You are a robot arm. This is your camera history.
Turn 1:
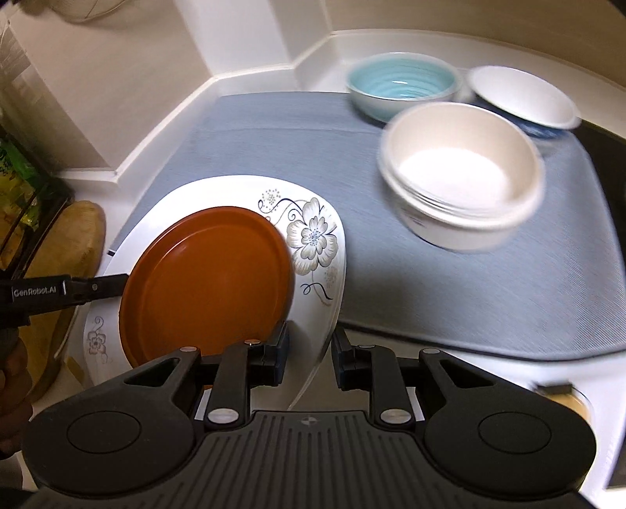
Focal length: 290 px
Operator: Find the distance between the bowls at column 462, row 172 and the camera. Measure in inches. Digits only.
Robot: 8.7
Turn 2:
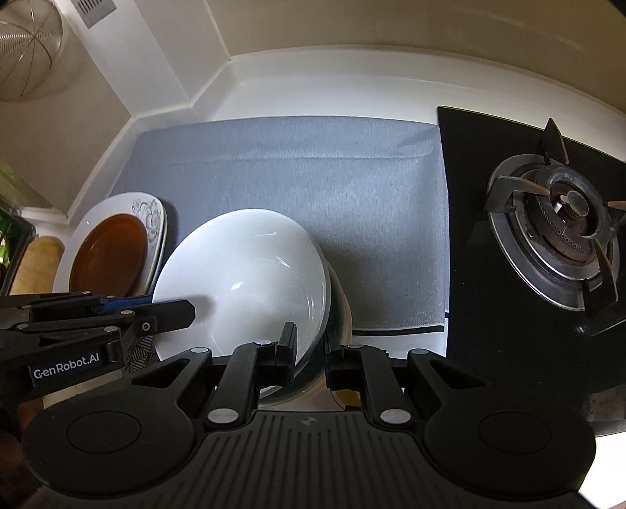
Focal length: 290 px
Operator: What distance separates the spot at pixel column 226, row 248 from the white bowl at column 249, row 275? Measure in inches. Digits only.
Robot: 0.8
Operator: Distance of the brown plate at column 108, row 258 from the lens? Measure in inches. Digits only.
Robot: 13.1
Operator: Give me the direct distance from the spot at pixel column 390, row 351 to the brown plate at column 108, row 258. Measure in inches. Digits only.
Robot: 14.4
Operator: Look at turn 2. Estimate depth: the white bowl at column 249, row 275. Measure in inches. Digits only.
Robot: 6.7
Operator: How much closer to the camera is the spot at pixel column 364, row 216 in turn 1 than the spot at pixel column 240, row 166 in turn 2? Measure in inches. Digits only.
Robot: 5.2
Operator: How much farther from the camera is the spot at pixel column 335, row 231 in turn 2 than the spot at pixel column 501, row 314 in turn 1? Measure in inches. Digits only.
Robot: 5.3
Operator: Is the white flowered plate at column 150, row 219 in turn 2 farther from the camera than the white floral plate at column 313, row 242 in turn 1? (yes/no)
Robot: yes
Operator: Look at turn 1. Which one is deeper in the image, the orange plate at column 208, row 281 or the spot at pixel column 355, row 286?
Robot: spot at pixel column 355, row 286
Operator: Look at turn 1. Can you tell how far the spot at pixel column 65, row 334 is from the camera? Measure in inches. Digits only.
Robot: 10.0
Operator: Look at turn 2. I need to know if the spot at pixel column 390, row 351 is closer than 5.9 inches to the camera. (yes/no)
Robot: no
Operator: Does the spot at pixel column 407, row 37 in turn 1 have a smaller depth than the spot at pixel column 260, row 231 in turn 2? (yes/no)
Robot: no
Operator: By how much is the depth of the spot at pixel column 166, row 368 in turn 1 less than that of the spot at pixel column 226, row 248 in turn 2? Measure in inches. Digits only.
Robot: 3.7
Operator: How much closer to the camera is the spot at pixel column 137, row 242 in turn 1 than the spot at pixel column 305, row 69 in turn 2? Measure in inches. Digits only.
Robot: 8.7
